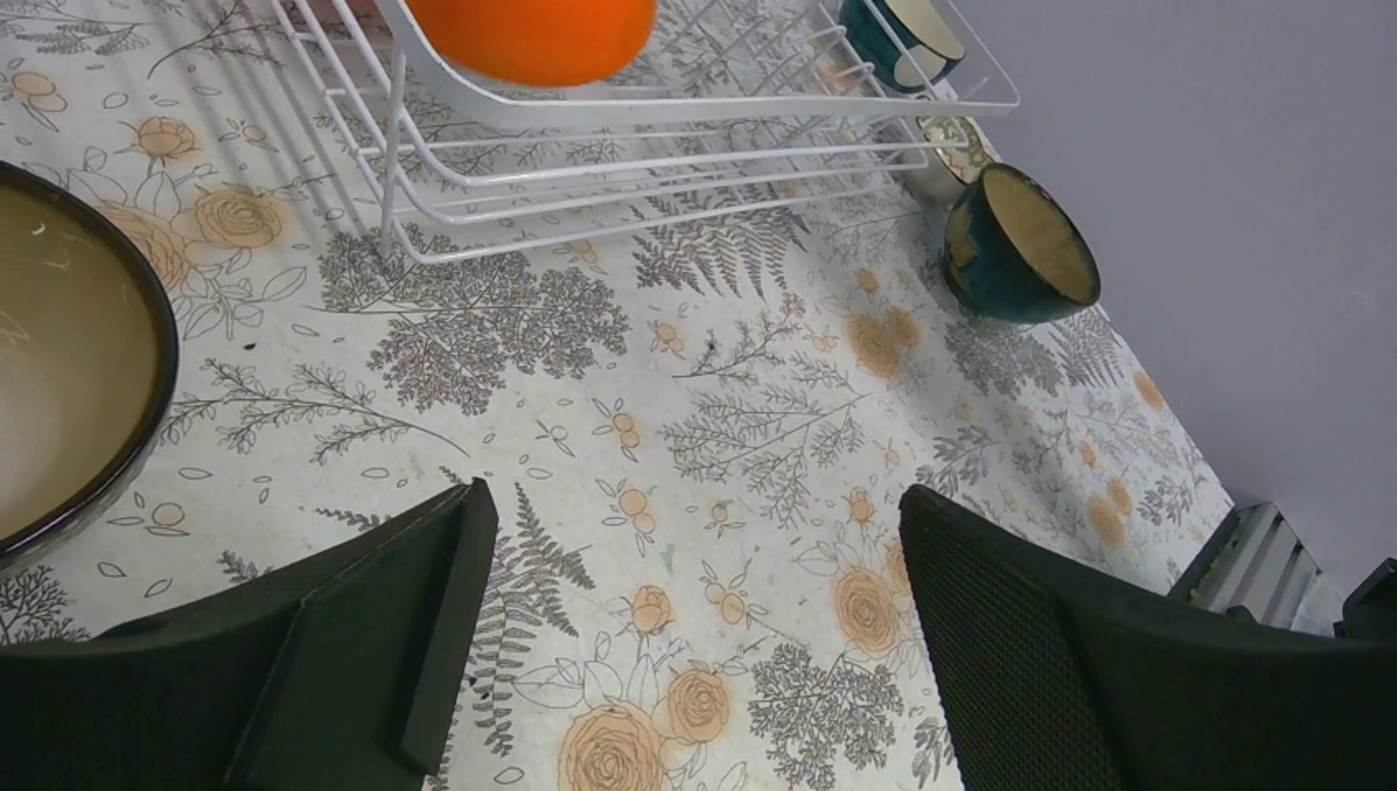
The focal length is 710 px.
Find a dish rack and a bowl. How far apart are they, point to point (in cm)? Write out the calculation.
Dish rack: pixel (691, 157), depth: about 42.3 cm
Bowl: pixel (1015, 262), depth: about 46.4 cm
Gap across the image: about 22.0 cm
Depth gap = 46.4 - 42.3 = 4.1 cm
Straight-line distance = sqrt(gap across the image^2 + depth gap^2) = sqrt(22.0^2 + 4.1^2) = 22.4 cm
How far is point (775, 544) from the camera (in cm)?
32.5
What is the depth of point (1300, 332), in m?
0.633
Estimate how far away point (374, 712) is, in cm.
9.5
